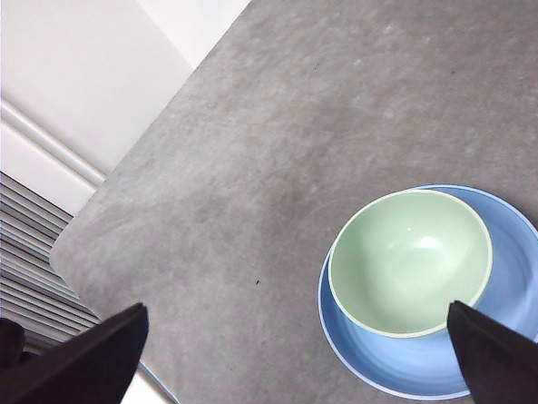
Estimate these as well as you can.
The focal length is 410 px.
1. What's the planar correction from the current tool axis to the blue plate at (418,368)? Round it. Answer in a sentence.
Adjust 10 centimeters to the right and 17 centimeters down.
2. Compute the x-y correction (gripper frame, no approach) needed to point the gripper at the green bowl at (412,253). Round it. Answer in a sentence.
In the gripper's own frame, pointing the fingers straight at the green bowl at (412,253) calls for a shift of 11 centimeters to the right and 10 centimeters down.
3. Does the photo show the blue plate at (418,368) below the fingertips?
Yep.
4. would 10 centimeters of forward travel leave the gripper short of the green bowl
Yep
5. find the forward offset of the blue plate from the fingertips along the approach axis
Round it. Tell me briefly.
17 centimeters or so.
